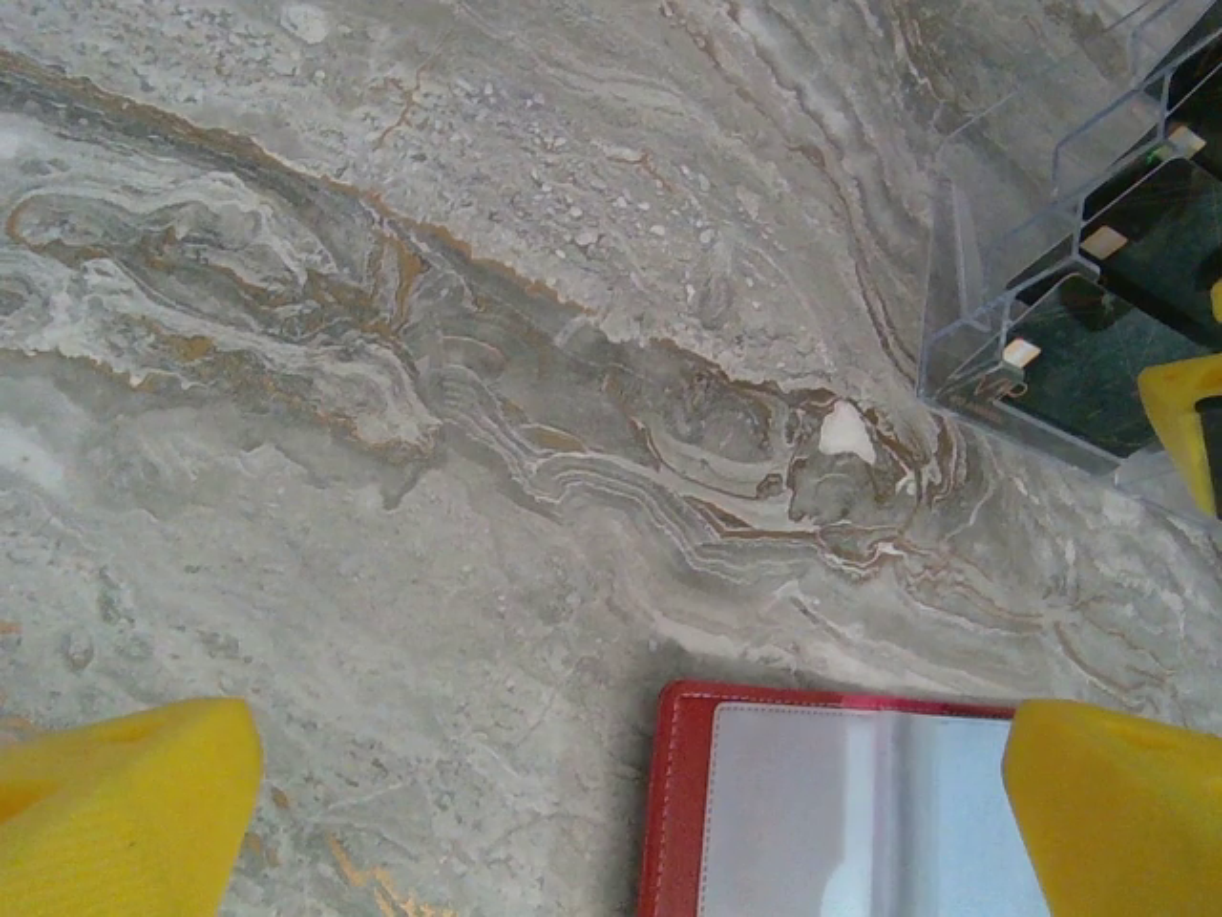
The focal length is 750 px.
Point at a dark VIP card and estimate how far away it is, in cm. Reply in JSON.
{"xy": [1079, 348], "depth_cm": 22.5}
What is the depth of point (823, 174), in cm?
24.0
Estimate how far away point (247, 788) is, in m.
0.092
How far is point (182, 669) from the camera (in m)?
0.146
